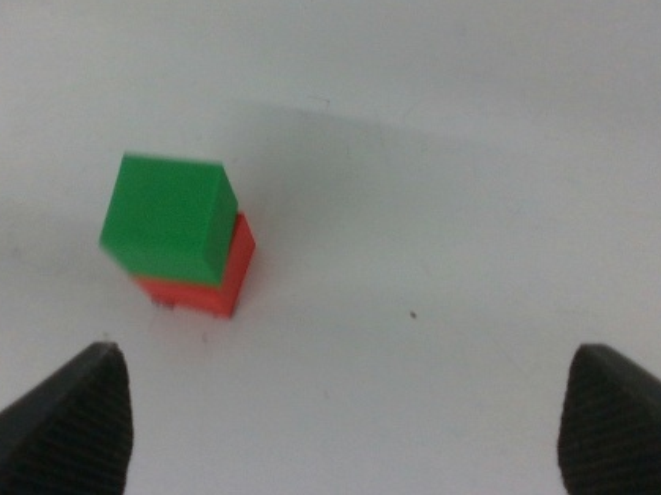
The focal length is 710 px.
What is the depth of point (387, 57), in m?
0.492
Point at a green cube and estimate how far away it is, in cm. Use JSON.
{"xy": [172, 208], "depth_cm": 34.6}
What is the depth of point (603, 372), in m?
0.104
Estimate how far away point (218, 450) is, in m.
0.402
